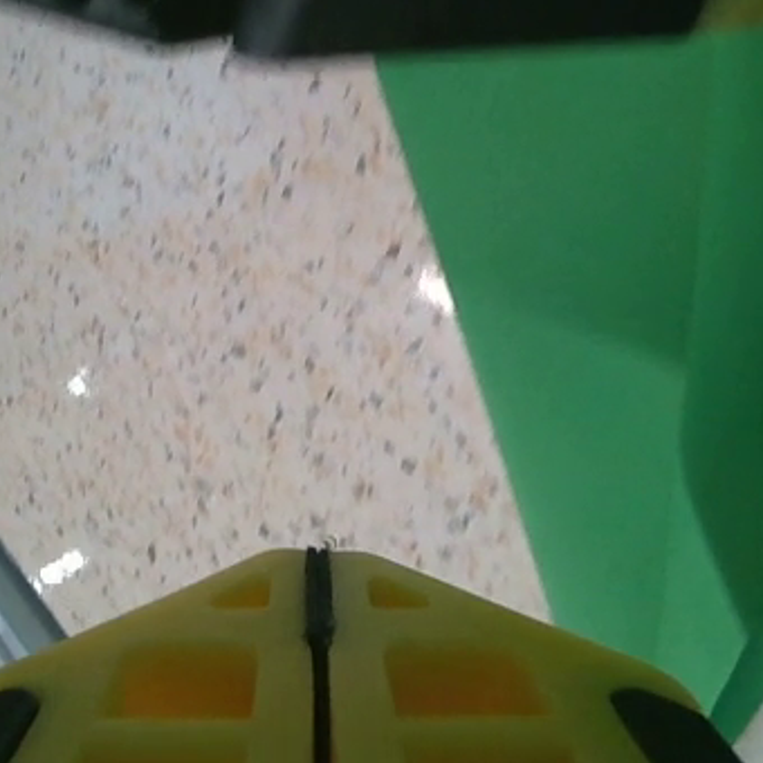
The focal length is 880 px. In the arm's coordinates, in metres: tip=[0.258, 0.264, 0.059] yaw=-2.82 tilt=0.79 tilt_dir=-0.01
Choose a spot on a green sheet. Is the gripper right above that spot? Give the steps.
Green sheet: at (732, 254)
Going straight down, the gripper lands at: (568, 441)
Gap right in the picture ≈ 0.020 m
Gap up in the picture ≈ 0.031 m
Picture right, in the arm's axes = (cos(yaw), sin(yaw)) = (cos(-2.82), sin(-2.82)) = (-0.949, -0.316)
Picture up, in the arm's axes = (-sin(yaw), cos(yaw)) = (0.316, -0.949)
Move = gap right × picture right + gap up × picture up = 0.020 × (-0.949, -0.316) + 0.031 × (0.316, -0.949) = (-0.009, -0.036) m
Target = tip + move = (0.258, 0.264) + (-0.009, -0.036) = (0.249, 0.228) m
Distance to move = √((-0.009)² + (-0.036)²) = 0.037 m
Lined up (within 0.02 m)? 0.037 ≥ 0.02, so no
